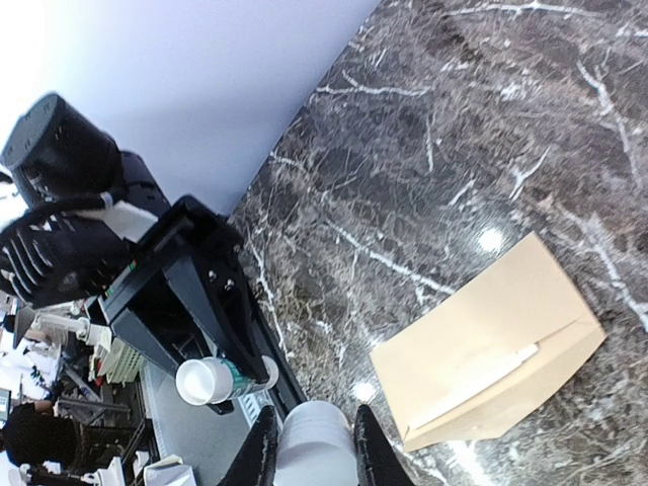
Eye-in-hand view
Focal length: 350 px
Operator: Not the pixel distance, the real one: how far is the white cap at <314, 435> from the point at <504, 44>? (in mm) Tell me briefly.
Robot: Roughly 502 mm.
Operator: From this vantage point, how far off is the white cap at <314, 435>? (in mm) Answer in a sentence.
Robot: I'd estimate 79 mm.
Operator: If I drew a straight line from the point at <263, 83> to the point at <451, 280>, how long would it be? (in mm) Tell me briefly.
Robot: Roughly 531 mm in a straight line.
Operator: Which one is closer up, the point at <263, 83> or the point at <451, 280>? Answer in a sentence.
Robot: That would be the point at <451, 280>.
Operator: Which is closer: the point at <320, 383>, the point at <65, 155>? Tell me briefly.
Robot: Looks like the point at <65, 155>.
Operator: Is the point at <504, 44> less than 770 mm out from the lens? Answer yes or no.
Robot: Yes
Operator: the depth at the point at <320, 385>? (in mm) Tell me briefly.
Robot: 418 mm.
